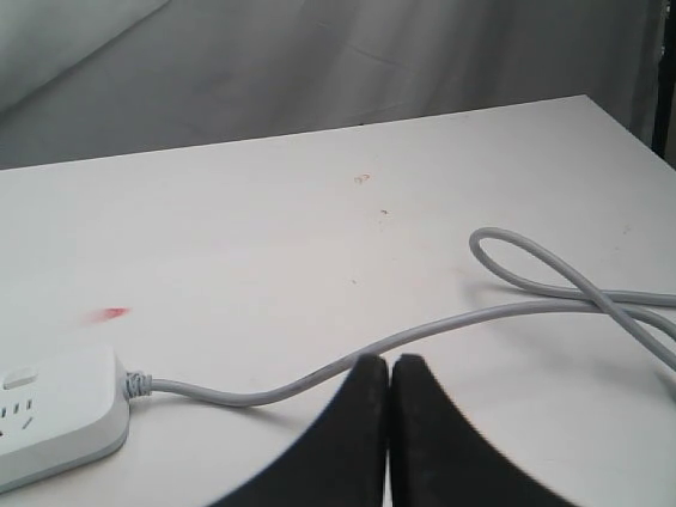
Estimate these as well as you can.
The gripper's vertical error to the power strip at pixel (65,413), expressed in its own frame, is 113 mm down.
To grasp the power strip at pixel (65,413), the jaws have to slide left.
